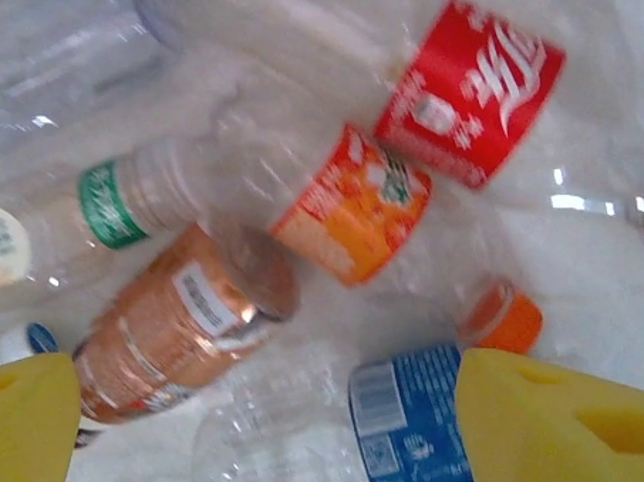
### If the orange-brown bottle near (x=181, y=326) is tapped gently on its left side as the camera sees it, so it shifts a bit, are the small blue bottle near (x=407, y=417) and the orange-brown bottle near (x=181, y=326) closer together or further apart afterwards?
closer together

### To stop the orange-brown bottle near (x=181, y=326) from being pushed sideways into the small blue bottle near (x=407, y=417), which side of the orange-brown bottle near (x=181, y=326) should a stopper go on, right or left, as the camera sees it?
right

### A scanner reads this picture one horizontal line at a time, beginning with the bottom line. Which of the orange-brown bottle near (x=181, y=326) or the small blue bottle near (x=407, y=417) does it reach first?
the small blue bottle

